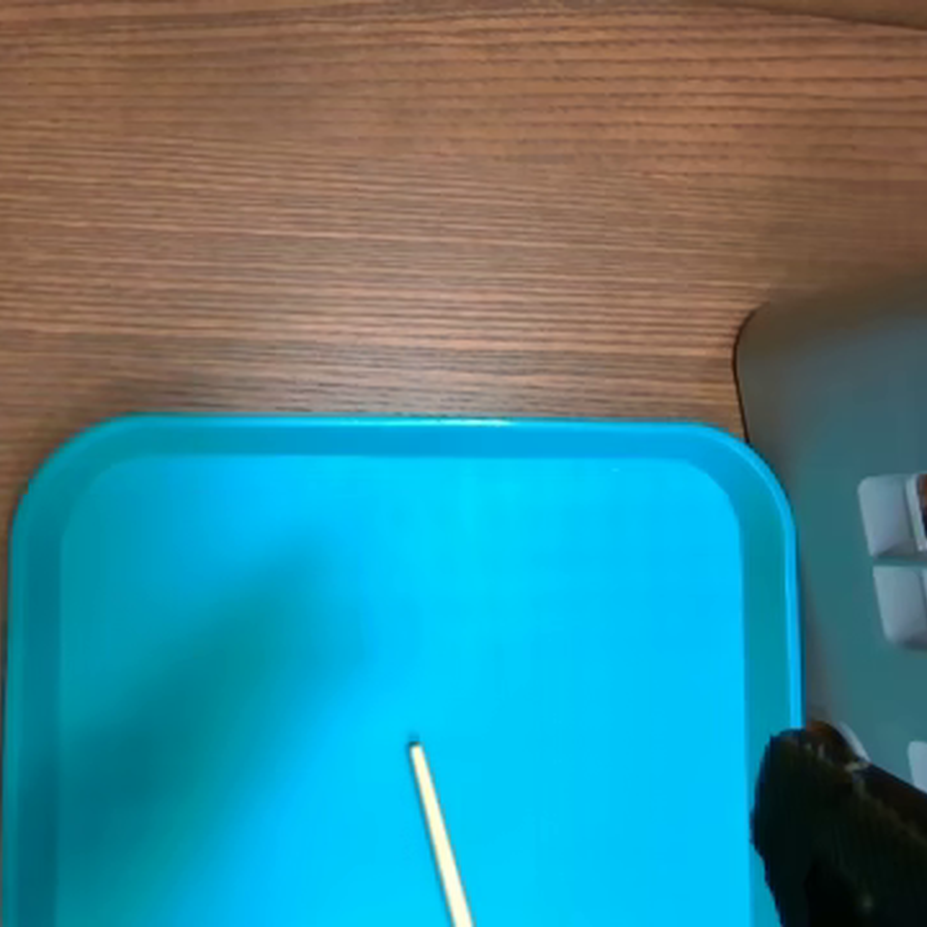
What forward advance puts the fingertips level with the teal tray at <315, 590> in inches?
Around 7.7 in.

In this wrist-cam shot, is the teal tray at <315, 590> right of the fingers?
Nope.

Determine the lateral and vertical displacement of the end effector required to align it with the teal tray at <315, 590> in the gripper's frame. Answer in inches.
Left 0.7 in; down 4.4 in.

